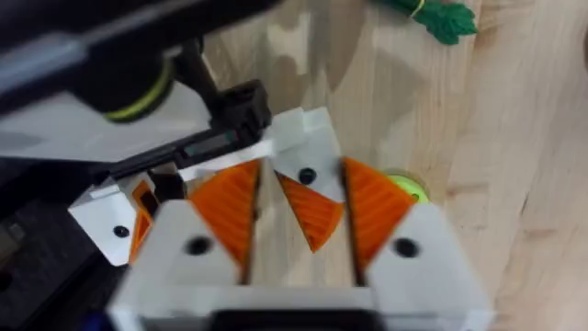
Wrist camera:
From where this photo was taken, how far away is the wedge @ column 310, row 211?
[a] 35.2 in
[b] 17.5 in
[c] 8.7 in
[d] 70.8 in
[c] 8.7 in
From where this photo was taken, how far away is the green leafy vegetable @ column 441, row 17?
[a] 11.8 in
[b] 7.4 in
[a] 11.8 in
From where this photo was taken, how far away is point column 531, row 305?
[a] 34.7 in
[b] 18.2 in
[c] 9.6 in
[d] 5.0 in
[b] 18.2 in
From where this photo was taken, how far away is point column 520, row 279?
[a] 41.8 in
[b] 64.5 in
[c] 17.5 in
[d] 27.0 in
[c] 17.5 in
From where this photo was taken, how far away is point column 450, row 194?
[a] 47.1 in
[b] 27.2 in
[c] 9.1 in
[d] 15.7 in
[d] 15.7 in
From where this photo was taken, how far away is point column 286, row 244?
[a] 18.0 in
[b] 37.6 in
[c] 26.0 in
[a] 18.0 in
